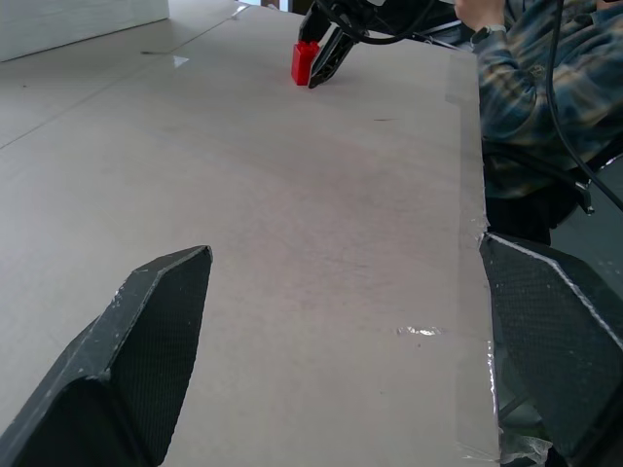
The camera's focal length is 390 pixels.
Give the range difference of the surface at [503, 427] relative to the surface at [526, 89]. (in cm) -44.0 centimetres
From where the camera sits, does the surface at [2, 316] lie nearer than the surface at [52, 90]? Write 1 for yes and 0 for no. 1
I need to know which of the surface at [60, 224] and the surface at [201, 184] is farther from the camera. the surface at [201, 184]
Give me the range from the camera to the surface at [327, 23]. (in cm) 41.4 centimetres
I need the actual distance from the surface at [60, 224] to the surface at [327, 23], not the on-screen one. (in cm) 33.2 centimetres
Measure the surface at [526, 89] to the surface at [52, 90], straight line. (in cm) 66.1 centimetres
